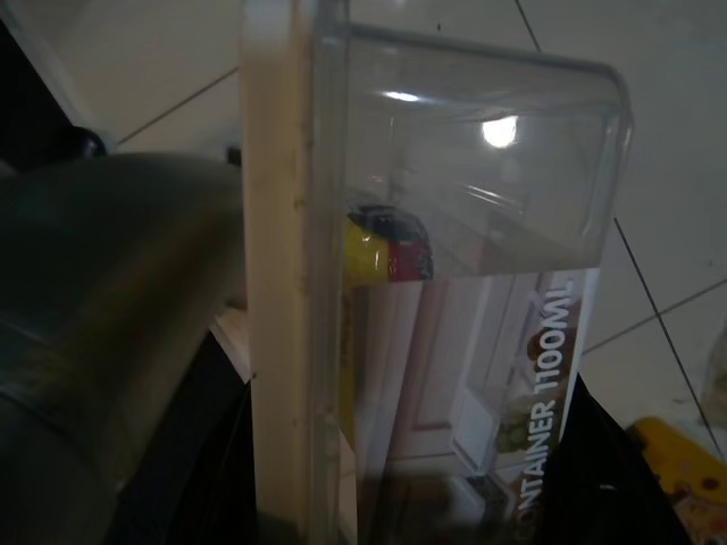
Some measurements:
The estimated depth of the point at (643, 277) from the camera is 69.5 centimeters.
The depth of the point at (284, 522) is 6.7 centimeters.
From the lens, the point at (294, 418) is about 6.4 centimeters away.
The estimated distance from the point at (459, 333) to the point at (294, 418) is 2.7 centimeters.
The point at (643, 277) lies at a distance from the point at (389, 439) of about 75.2 centimeters.
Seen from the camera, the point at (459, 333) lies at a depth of 6.8 centimeters.
